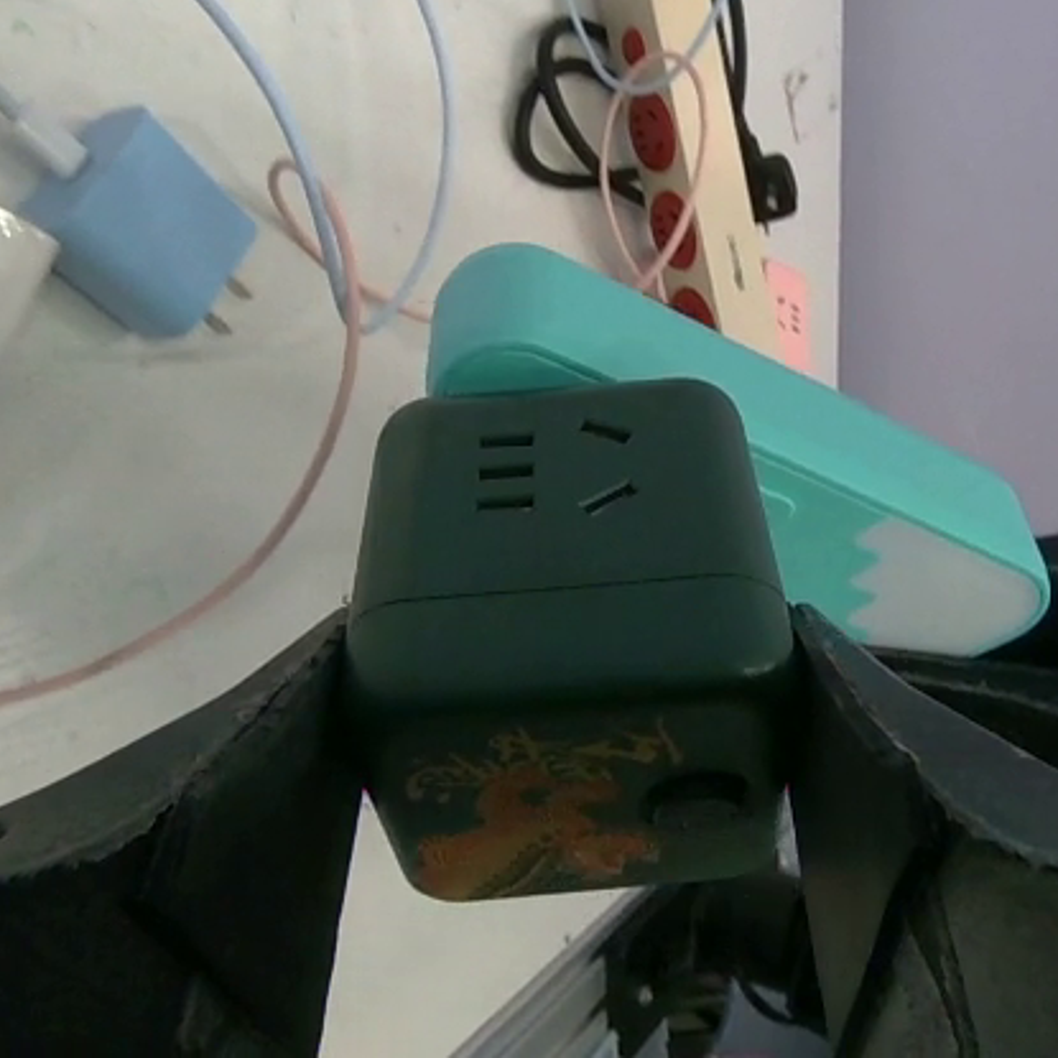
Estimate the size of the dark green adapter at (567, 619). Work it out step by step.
Physical span ≈ 7.0 cm
Edge pixels: (549, 394), (590, 887)
Apparent span = √((590 - 549)² + (887 - 394)²) = 495 px
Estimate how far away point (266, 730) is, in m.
0.099
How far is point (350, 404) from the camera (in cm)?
33.9
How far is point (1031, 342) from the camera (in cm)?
72.9
